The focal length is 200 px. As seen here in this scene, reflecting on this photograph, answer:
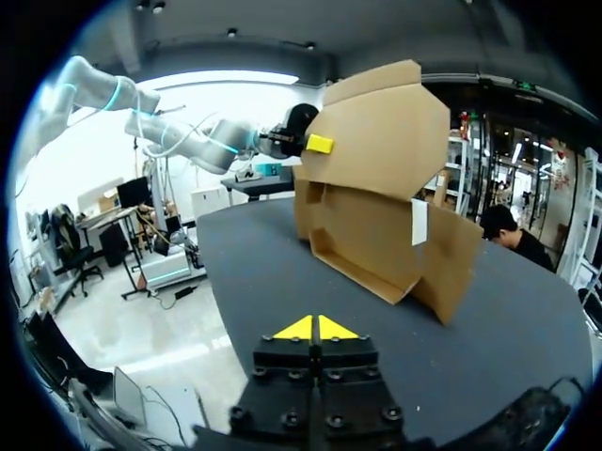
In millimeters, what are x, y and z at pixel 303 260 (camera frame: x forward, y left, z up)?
(361, 21, -35)

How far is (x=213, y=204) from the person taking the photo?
254.9 centimetres

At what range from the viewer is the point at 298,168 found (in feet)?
4.700

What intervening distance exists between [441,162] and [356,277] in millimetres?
214

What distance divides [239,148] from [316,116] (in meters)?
0.261

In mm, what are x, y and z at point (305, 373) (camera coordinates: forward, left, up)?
(65, 4, -52)

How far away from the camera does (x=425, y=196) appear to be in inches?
98.49

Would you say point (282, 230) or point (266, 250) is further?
point (282, 230)

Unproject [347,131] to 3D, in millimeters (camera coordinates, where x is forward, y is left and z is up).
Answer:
(238, -45, 152)

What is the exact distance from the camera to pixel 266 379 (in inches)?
2.39

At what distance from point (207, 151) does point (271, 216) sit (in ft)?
0.967

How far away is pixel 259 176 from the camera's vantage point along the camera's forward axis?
1.815m

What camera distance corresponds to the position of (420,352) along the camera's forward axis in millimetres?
167

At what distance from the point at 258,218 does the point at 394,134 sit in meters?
0.509

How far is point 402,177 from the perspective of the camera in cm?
18.3

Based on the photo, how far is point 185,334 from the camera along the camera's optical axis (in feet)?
3.200

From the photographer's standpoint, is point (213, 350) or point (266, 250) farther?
point (213, 350)

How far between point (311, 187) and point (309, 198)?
0.023m

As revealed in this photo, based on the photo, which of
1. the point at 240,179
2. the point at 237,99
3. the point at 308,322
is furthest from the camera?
the point at 237,99

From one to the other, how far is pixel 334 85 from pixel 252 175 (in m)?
1.705

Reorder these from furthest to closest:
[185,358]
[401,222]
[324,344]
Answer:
1. [185,358]
2. [401,222]
3. [324,344]

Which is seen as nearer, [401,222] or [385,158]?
[385,158]

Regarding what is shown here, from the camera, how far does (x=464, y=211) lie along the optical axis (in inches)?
86.62
